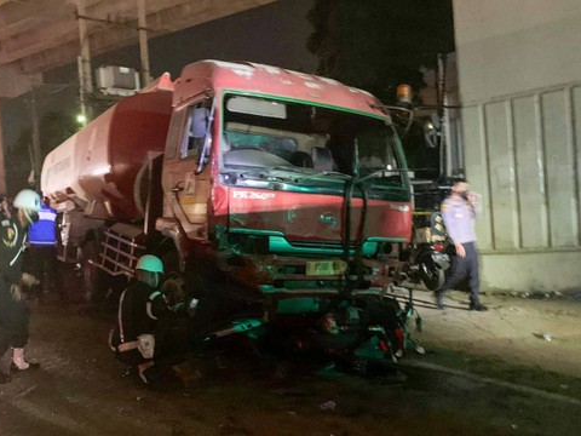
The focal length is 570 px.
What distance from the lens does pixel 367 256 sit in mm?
5919

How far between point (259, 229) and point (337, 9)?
469 inches

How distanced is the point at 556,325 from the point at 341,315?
10.9 ft

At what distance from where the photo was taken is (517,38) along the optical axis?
9.04 meters

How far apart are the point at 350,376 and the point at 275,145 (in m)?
2.54

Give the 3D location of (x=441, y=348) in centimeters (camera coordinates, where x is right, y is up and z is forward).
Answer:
(169, -146, 644)

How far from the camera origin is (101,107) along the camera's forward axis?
15.0m

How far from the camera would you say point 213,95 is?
5.41m

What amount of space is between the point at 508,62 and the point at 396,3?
283 inches

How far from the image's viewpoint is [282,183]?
541 cm

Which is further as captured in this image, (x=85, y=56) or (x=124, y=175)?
(x=85, y=56)

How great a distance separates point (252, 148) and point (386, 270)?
1.83m

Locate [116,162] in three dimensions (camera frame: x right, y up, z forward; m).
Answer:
(-2.42, 0.77, 7.83)

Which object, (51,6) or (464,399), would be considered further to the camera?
(51,6)

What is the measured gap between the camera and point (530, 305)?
8.26 metres

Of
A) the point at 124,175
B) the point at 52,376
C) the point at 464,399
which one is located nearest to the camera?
the point at 464,399

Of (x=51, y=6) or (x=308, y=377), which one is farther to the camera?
(x=51, y=6)

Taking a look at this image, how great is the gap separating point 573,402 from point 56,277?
881cm

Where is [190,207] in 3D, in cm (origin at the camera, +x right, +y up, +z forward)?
(-100, 10, 565)

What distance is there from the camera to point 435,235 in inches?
366

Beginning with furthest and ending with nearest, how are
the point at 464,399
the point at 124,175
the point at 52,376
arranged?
the point at 124,175 → the point at 52,376 → the point at 464,399

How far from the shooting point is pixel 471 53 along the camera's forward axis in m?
9.56

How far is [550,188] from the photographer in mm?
8836
